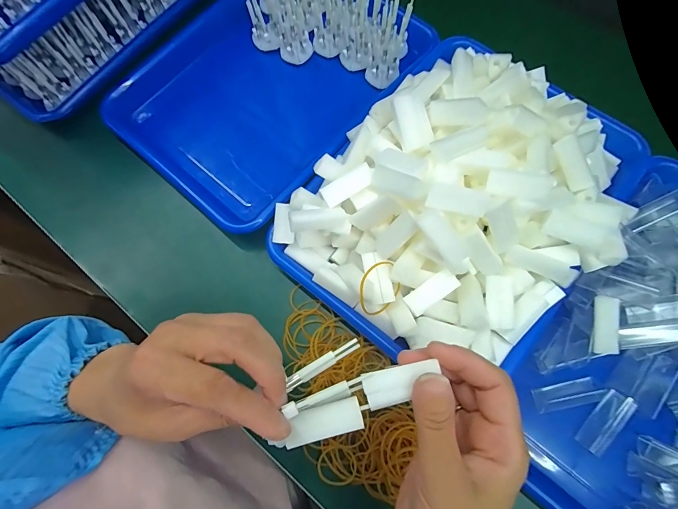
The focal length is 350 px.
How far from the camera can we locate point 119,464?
0.744 feet

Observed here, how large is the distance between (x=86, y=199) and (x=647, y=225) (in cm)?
71.0

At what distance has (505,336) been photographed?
29.2 centimetres

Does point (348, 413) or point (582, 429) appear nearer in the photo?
point (348, 413)

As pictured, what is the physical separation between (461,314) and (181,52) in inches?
16.96

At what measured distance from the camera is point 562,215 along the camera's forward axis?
277mm

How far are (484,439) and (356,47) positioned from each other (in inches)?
16.22

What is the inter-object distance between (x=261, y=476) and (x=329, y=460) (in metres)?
0.07

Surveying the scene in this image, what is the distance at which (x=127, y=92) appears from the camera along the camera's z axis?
405mm

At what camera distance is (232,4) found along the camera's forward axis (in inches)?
16.56

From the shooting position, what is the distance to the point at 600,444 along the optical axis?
291mm

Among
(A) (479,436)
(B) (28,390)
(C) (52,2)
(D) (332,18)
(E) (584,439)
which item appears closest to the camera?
(A) (479,436)

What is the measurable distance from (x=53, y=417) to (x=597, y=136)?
0.47 m

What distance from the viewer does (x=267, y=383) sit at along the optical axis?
19.3 centimetres

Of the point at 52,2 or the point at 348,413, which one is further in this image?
the point at 52,2

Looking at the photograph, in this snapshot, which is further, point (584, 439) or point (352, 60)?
point (352, 60)

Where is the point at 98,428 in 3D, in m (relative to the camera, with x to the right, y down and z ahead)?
(-0.164, 0.119, 0.241)

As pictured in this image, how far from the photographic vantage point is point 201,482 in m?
0.25

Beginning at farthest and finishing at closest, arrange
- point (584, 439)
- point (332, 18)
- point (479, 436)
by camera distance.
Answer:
point (332, 18) → point (584, 439) → point (479, 436)

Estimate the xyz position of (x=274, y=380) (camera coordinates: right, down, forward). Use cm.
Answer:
(-3.6, 7.0, 19.6)

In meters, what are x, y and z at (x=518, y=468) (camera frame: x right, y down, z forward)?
(0.094, 0.112, 0.185)

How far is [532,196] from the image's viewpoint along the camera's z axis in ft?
0.89

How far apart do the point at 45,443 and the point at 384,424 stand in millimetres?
234
